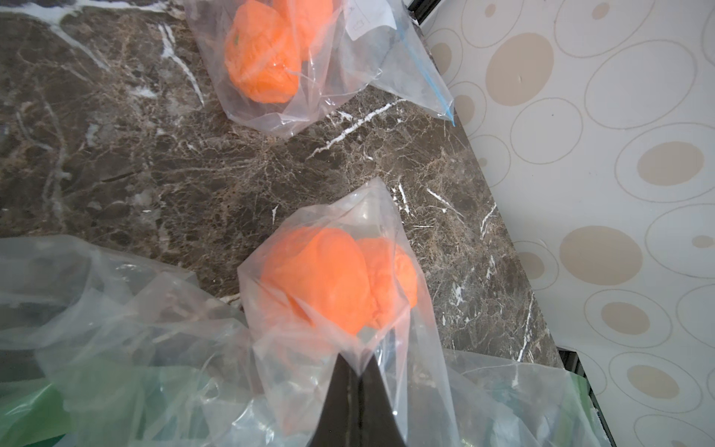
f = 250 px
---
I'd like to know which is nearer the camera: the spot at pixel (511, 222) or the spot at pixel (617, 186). The spot at pixel (617, 186) is nearer.
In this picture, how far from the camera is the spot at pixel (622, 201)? Somewhere near 400 millimetres.
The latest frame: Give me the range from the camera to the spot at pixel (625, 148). Roughly 381 millimetres.
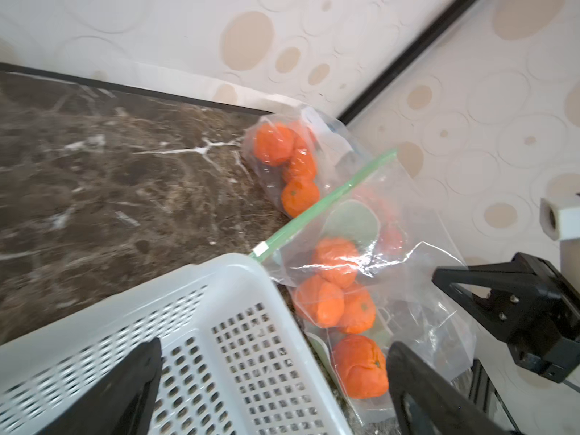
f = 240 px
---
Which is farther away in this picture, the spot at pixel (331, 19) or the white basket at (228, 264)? The spot at pixel (331, 19) is further away.
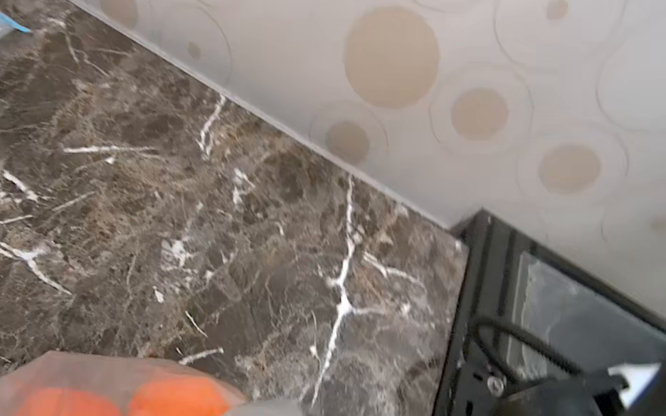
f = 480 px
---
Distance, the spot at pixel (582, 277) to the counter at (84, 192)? They're about 564 millimetres apart.
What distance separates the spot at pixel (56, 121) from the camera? Approximately 450 millimetres.
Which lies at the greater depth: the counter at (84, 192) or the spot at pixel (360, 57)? The spot at pixel (360, 57).
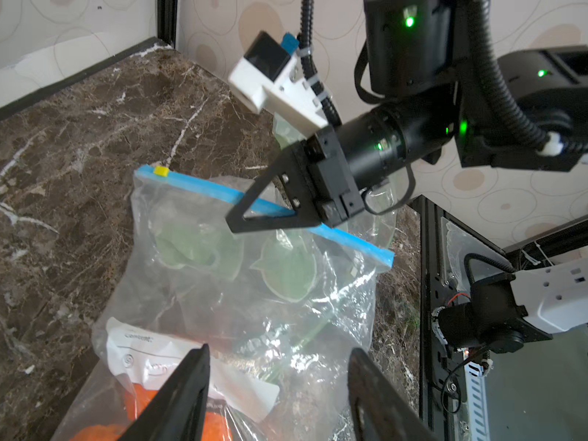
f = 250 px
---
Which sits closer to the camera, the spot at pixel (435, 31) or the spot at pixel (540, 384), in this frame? That's the spot at pixel (435, 31).
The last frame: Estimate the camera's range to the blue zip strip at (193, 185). Its depth is about 232 millimetres.
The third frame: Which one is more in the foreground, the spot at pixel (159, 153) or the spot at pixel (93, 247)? The spot at pixel (93, 247), I think.
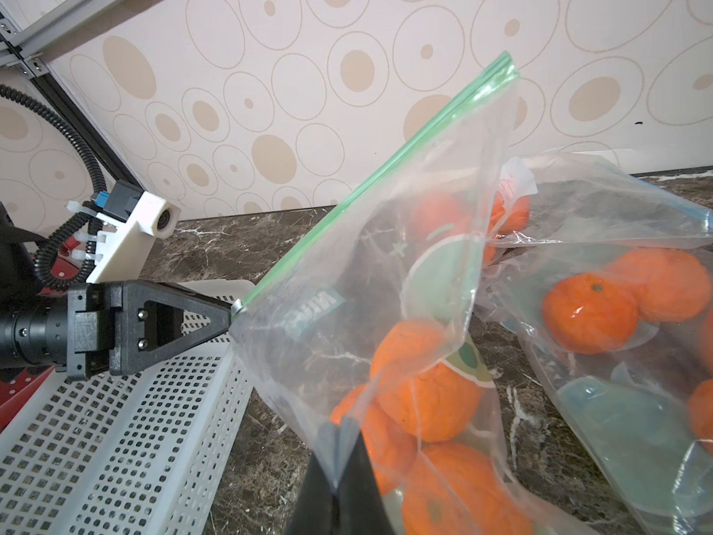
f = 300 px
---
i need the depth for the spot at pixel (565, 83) The spot at pixel (565, 83) sits about 446 millimetres away.
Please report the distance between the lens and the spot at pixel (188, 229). 748 millimetres, roughly.
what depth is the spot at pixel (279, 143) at 613 millimetres, roughly.
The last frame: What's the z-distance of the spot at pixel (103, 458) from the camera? Roughly 369 millimetres.
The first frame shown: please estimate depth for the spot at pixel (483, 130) Close to 514 millimetres.
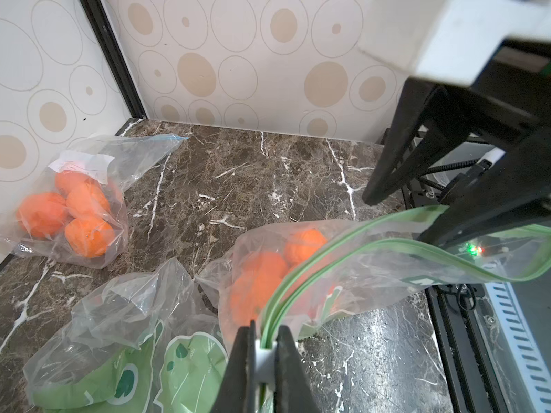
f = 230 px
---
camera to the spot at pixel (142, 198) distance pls It's roughly 474 millimetres from the lens.
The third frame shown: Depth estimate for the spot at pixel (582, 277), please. It's roughly 609 millimetres from the lens.
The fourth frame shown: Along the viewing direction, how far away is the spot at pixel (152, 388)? Looks like 195 millimetres.
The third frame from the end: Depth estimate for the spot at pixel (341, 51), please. Maybe 505 millimetres.
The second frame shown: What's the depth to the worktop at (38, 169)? The camera is 231 millimetres from the worktop at (38, 169).
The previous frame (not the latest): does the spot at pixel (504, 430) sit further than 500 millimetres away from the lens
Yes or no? no
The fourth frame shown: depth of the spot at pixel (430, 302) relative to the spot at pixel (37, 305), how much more Close to 244 millimetres.
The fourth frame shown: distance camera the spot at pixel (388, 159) Maybe 203 millimetres.
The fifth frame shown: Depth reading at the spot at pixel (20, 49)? That's 545 millimetres.
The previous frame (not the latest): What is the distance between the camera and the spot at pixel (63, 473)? The depth is 340 millimetres.
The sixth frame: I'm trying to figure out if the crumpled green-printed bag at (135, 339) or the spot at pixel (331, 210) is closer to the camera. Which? The crumpled green-printed bag at (135, 339) is closest.
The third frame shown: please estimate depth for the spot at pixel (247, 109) About 566 millimetres.
